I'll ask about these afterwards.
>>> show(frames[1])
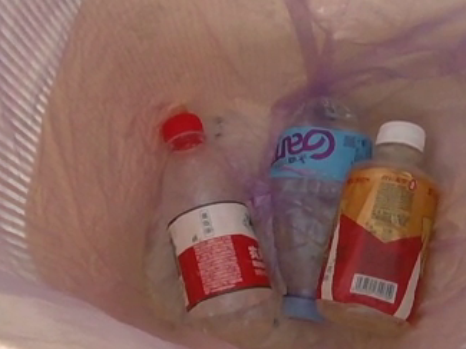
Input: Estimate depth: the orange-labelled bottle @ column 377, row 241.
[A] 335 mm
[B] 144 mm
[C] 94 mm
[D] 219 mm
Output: A
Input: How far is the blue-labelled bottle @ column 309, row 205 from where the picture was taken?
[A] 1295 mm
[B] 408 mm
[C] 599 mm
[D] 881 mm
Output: B
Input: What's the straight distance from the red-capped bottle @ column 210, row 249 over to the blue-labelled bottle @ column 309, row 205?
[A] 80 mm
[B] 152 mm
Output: A
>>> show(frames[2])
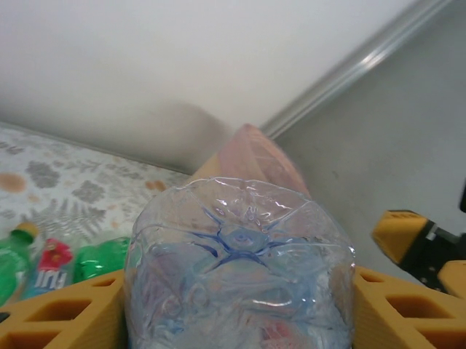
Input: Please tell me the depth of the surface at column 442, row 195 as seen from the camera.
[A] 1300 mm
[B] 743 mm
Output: B
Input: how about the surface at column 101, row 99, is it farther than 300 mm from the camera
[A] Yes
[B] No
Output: A
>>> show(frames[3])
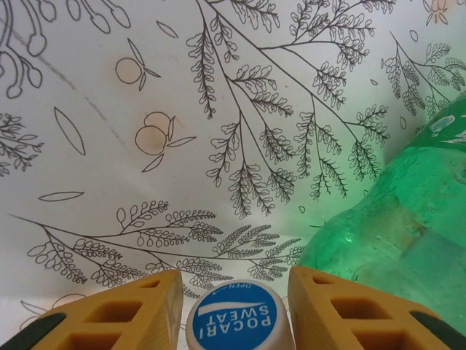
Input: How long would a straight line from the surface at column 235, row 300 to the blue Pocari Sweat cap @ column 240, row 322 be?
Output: 7 mm
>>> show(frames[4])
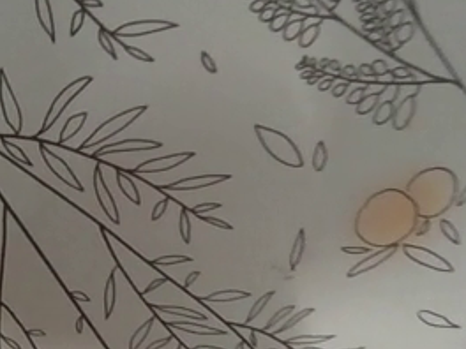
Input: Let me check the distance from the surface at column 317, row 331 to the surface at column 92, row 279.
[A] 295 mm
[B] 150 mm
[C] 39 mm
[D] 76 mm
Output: C
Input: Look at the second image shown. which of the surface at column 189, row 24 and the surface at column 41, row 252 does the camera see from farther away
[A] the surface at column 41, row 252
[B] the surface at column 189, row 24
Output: B
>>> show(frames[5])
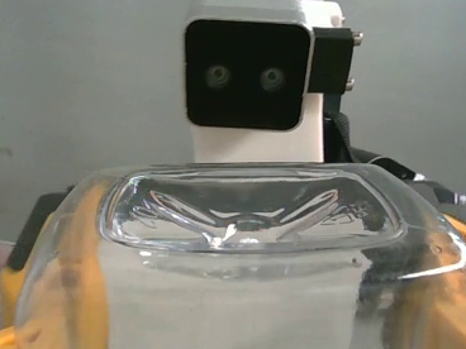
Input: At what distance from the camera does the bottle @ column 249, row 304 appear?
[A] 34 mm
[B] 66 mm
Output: B
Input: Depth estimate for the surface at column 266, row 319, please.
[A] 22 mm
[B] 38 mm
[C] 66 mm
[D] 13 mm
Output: C
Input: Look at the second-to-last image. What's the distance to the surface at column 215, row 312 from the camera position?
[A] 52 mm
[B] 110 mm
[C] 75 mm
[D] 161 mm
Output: B
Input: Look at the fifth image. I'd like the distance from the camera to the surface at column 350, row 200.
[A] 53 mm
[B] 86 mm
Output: B
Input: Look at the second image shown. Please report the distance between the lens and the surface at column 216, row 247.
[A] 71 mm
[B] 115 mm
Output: A
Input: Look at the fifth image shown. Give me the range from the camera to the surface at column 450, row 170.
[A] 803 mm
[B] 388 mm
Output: A
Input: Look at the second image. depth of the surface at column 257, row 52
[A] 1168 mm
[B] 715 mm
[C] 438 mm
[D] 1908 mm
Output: B
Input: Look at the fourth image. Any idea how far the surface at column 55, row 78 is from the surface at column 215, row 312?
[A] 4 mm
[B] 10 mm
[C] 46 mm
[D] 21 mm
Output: C
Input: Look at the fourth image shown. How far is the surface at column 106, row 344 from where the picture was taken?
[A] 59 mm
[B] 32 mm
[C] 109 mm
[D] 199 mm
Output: C
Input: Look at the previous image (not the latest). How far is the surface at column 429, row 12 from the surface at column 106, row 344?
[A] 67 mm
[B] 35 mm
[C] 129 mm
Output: A
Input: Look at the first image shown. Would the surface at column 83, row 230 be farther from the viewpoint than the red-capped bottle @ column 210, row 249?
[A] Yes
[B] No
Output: B
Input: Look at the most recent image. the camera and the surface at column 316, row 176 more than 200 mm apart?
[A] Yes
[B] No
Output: B
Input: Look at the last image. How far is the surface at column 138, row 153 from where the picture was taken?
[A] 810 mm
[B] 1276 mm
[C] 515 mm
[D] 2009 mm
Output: A
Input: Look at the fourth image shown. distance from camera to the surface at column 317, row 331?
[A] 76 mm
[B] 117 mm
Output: B
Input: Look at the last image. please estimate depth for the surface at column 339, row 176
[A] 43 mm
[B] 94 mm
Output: B
